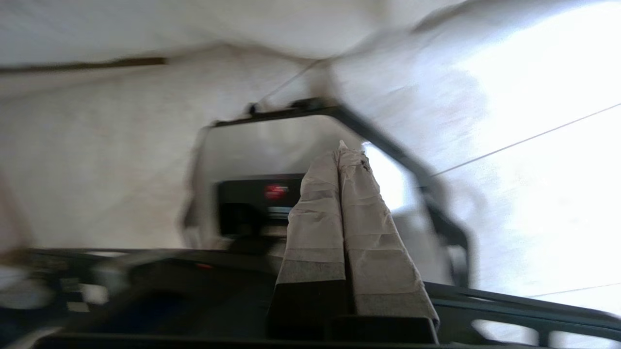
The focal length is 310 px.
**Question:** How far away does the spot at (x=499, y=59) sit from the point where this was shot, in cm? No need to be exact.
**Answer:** 54cm from the camera.

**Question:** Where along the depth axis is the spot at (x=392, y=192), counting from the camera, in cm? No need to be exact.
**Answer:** Estimated at 46cm.

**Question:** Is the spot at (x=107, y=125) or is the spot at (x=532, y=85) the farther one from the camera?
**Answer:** That would be the spot at (x=107, y=125).

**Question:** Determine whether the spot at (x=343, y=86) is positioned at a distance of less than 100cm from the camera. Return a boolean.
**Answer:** true

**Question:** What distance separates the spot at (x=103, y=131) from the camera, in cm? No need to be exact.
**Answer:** 102cm.

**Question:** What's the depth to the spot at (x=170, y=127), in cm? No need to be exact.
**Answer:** About 89cm from the camera.

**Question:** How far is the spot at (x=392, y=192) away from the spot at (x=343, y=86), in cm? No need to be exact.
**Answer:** ~30cm

